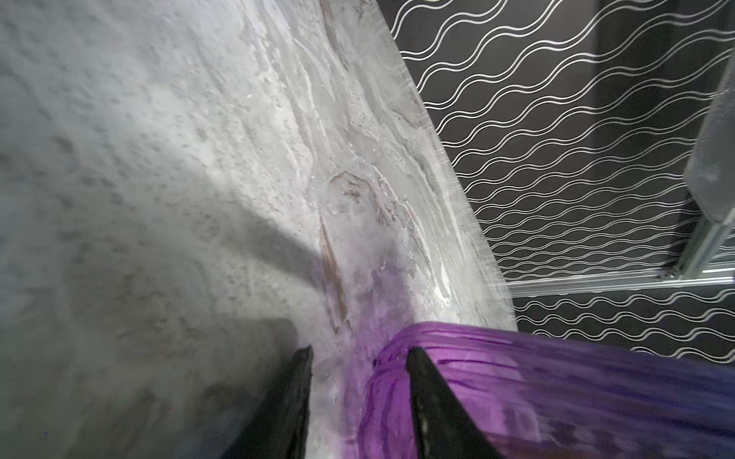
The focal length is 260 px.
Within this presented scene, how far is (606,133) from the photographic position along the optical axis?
41.9 centimetres

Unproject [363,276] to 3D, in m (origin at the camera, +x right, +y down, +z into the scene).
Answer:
(0.001, 0.033, 0.149)

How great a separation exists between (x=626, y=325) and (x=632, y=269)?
14.2 cm

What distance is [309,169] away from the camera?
12.9 centimetres

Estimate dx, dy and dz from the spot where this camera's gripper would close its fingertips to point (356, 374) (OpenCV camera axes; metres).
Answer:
(-0.002, 0.023, 0.034)

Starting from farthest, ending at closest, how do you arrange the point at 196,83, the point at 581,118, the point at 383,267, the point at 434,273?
the point at 581,118 → the point at 434,273 → the point at 383,267 → the point at 196,83

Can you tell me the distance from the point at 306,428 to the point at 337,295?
0.162 feet

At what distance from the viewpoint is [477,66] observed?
36.1 cm

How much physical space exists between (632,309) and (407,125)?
2.800 feet

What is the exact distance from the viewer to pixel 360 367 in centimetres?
13.1

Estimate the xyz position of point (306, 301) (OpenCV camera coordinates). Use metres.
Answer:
(-0.024, 0.035, 0.110)

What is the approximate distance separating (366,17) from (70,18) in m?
0.228

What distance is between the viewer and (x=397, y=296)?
179 millimetres

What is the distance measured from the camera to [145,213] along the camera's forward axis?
2.73 inches

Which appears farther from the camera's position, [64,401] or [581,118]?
[581,118]

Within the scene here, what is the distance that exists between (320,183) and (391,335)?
99 mm

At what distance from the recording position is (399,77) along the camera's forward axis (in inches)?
11.35

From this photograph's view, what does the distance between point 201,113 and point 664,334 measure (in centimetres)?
101.1

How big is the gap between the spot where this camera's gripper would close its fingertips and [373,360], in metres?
0.054

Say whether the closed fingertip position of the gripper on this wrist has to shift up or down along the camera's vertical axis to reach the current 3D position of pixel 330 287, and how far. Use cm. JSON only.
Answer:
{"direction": "up", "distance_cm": 1.8}

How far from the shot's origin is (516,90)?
1.253 ft

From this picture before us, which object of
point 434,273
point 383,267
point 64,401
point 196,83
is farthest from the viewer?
point 434,273

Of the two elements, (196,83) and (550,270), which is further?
(550,270)

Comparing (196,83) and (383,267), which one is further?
(383,267)

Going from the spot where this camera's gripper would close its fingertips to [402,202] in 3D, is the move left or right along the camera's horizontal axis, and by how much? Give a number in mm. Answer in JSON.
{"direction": "right", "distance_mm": 35}

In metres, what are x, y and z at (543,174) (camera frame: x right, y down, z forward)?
(0.353, -0.074, 0.498)

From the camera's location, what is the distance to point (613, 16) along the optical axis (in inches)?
11.98
